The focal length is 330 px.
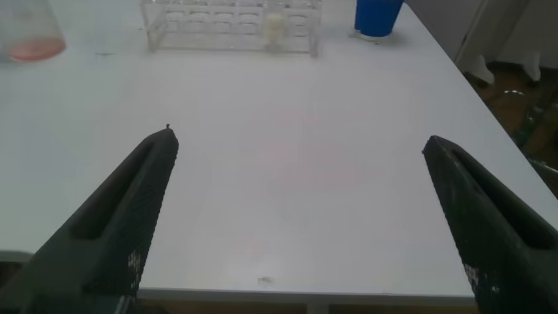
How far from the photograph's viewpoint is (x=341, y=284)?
0.229 meters

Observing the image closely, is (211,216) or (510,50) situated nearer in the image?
(211,216)

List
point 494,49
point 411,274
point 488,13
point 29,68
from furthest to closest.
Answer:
point 494,49, point 488,13, point 29,68, point 411,274

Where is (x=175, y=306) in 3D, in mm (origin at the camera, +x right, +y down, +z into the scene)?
(-76, 110, 237)

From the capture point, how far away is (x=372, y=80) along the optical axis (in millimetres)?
426

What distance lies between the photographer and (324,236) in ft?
0.844

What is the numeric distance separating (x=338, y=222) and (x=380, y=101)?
0.620 ft

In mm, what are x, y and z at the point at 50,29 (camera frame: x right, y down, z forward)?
(-306, -170, 425)

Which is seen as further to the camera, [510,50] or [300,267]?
[510,50]

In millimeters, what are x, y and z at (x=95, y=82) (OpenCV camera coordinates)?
(-229, -93, 399)

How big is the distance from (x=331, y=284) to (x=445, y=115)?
25.6 centimetres

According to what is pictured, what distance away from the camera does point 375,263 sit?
242 mm

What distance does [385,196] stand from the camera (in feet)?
0.948

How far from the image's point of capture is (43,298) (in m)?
0.061

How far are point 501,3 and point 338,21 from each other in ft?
4.462

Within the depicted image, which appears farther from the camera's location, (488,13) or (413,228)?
(488,13)

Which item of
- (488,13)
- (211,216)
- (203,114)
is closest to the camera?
(211,216)

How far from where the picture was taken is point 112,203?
8.5 centimetres

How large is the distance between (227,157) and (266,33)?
0.731 ft

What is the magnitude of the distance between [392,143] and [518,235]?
0.882 feet

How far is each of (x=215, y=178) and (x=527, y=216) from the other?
246mm

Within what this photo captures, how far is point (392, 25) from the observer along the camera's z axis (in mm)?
501

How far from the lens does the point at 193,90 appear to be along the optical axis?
1.290ft
